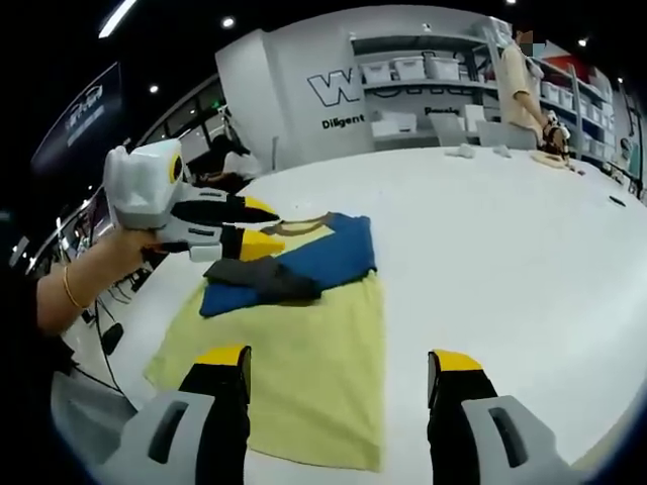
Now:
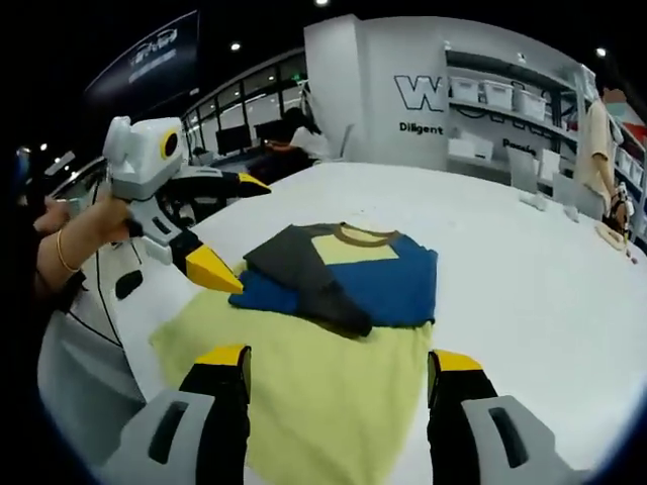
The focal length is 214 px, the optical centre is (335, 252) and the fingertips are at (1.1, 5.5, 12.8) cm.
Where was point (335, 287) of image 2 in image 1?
[285, 271]
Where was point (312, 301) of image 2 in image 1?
[269, 289]
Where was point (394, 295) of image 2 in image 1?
[337, 260]
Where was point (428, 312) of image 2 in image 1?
[369, 263]
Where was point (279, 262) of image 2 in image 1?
[234, 268]
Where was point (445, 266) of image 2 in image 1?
[378, 225]
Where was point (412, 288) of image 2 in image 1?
[351, 249]
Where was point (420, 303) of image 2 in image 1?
[360, 258]
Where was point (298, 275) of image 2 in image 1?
[252, 273]
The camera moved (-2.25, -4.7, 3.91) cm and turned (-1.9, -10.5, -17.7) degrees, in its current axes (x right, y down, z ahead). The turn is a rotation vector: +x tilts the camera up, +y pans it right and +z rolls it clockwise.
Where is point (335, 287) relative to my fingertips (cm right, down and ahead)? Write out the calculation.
In image 1: (285, 271)
Lens distortion: small
Without the rotation = (285, 271) rotated by (1.9, 10.5, 17.7) degrees = (322, 254)
Disparity in y = 254 - 287 = -33 px
Pixels from centre = 254 - 252 = 2 px
Depth = (focal length · move down - pixels from centre · move ahead) / disparity = (214 · (-4.7) - 2 · 3.91) / (-33) = (-1005.8 - 7.82) / (-33) = -1013.62 / (-33) = 30.7 cm
Right of the camera = (x - centre x) · depth / focal length = (335 - 335) · 30.7 / 214 = 0.0 cm
Down from the camera = (y - centre y) · depth / focal length = (287 - 252) · 30.7 / 214 = 5.0 cm
Offset = (right, down, depth) - fingertips = (0.0, 5.0, 30.7) - (1.1, 5.5, 12.8) = (-1.1, -0.5, 17.9) cm
Between the fingers? no
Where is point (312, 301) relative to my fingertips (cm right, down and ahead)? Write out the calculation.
In image 1: (269, 289)
Lens distortion: small
Without the rotation = (269, 289) rotated by (1.9, 10.5, 17.7) degrees = (303, 265)
Disparity in y = 265 - 301 = -36 px
Pixels from centre = 265 - 252 = 13 px
Depth = (focal length · move down - pixels from centre · move ahead) / disparity = (214 · (-4.7) - 13 · 3.91) / (-36) = (-1005.8 - 50.83) / (-36) = -1056.63 / (-36) = 29.4 cm
Right of the camera = (x - centre x) · depth / focal length = (312 - 335) · 29.4 / 214 = -3.2 cm
Down from the camera = (y - centre y) · depth / focal length = (301 - 252) · 29.4 / 214 = 6.7 cm
Offset = (right, down, depth) - fingertips = (-3.2, 6.7, 29.4) - (1.1, 5.5, 12.8) = (-4.3, 1.2, 16.6) cm
Between the fingers? no
